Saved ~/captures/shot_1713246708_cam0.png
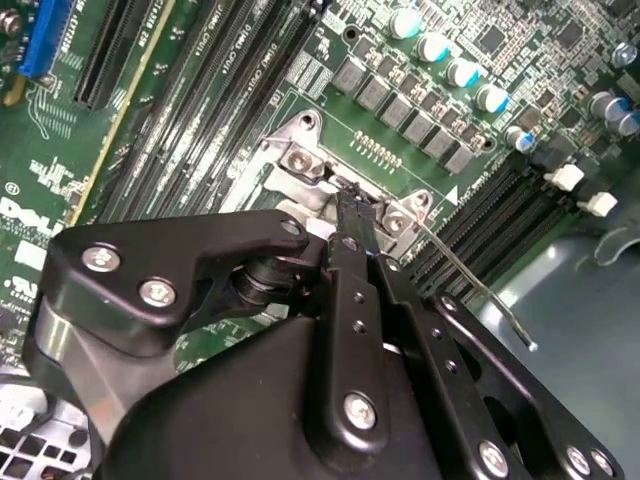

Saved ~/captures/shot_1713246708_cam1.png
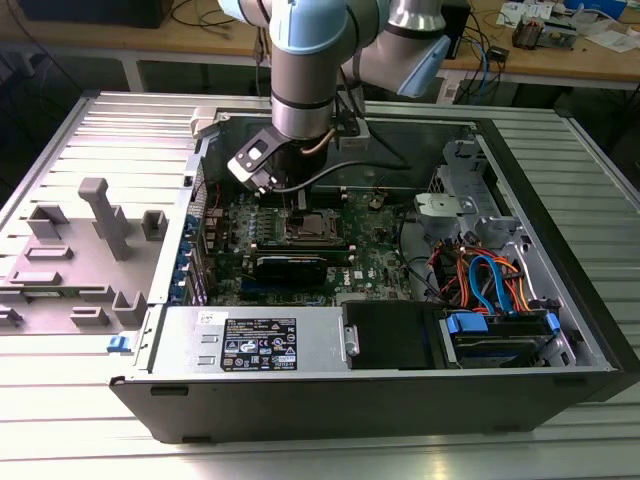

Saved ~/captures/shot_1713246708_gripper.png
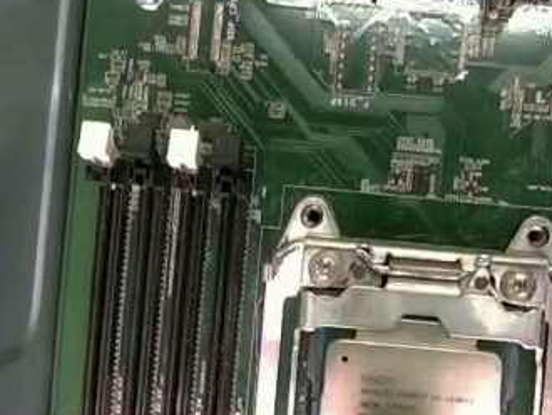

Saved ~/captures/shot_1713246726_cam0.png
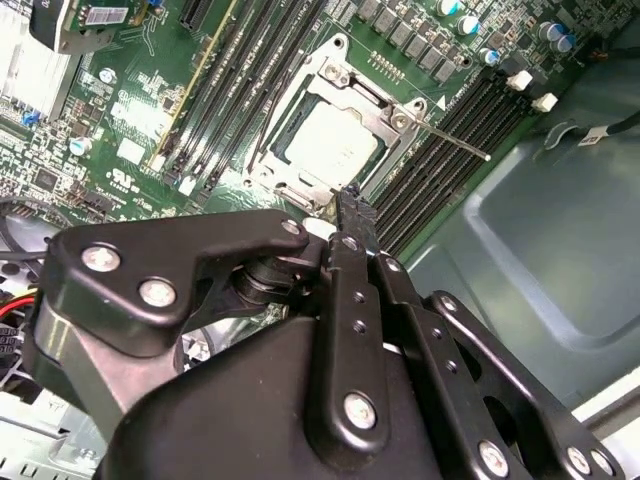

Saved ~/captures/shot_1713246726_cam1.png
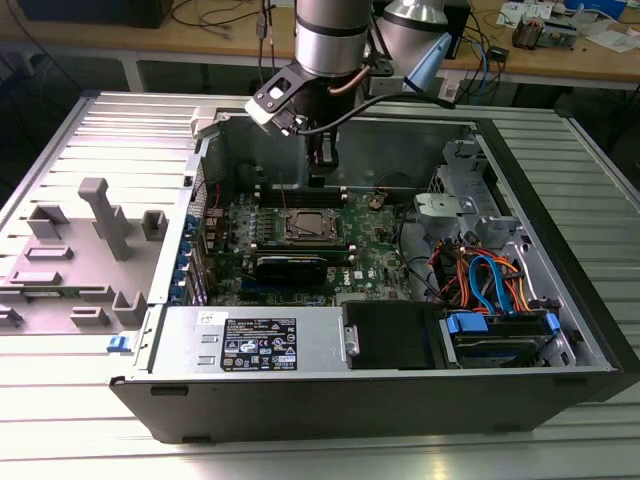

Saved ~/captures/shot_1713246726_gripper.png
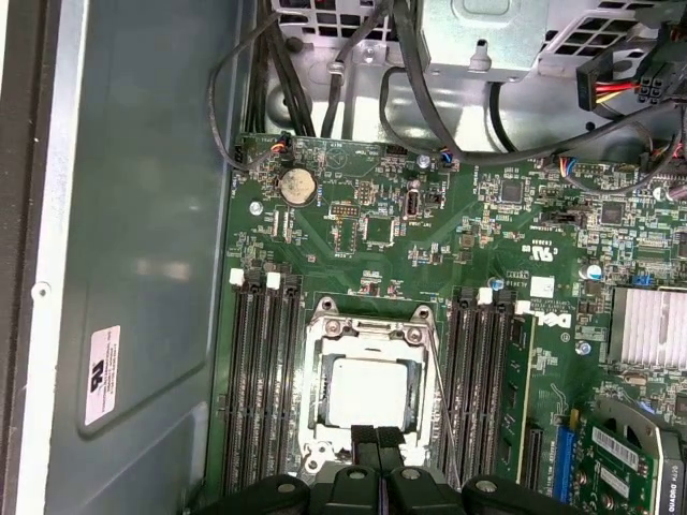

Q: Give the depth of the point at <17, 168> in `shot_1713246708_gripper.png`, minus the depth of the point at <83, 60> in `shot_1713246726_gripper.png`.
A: 55 mm
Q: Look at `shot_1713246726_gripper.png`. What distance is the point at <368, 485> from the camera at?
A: 105 mm
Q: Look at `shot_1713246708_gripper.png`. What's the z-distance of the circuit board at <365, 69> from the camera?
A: 165 mm
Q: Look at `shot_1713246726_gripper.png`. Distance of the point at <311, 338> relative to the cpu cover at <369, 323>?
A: 35 mm
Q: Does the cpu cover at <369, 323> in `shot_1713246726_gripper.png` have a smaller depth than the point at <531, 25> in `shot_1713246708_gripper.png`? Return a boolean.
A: false
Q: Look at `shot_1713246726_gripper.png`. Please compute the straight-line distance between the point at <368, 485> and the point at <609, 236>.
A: 212 mm
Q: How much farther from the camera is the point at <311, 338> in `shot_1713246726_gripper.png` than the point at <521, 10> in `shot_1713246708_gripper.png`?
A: 84 mm
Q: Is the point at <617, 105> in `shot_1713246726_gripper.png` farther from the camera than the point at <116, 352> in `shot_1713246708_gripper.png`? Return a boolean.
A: true
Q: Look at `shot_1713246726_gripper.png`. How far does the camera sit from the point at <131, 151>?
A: 145 mm
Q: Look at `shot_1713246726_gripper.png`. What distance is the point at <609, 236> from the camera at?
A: 242 mm
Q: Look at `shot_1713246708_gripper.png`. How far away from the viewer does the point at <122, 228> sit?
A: 169 mm
